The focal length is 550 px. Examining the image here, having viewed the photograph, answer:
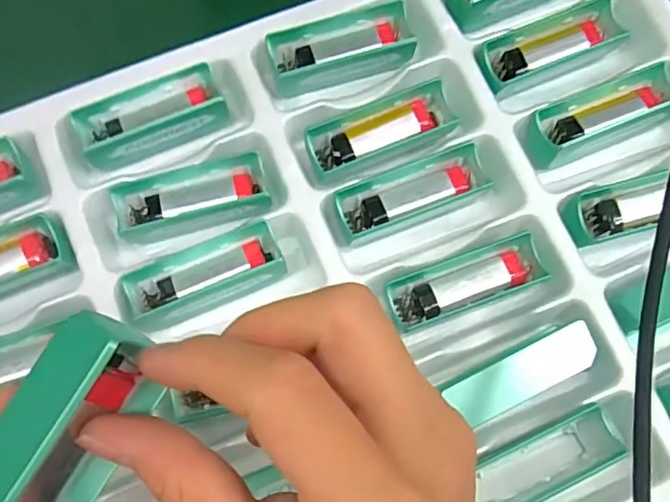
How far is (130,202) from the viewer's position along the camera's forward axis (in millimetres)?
300

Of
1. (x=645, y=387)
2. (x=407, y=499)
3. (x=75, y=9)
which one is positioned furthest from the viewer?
(x=75, y=9)

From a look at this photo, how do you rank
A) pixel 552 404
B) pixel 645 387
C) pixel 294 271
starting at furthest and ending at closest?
pixel 294 271 > pixel 552 404 > pixel 645 387

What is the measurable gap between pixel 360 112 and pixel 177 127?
99mm

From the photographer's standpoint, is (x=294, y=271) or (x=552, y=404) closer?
(x=552, y=404)

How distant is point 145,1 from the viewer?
3.263 feet

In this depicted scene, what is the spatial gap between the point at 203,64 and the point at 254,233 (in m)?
0.10

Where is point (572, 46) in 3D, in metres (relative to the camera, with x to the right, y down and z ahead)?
(0.133, -0.110, 0.325)

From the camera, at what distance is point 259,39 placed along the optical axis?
0.33 meters

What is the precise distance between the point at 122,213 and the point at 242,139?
74 mm

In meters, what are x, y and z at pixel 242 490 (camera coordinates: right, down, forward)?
(-0.024, 0.063, 0.137)

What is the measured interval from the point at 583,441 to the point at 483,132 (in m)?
0.17

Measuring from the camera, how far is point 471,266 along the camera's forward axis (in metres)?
0.28

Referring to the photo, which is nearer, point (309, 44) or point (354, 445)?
point (354, 445)

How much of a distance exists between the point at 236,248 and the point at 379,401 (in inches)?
6.83

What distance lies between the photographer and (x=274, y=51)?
12.80 inches

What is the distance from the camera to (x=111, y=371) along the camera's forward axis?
0.478 feet

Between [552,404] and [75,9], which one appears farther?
[75,9]

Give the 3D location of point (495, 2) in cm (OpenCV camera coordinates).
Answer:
(9.1, -13.6, 33.3)

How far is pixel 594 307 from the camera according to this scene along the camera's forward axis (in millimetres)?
269

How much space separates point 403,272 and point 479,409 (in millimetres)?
78

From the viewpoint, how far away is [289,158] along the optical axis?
300 millimetres

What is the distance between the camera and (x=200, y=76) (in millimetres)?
319
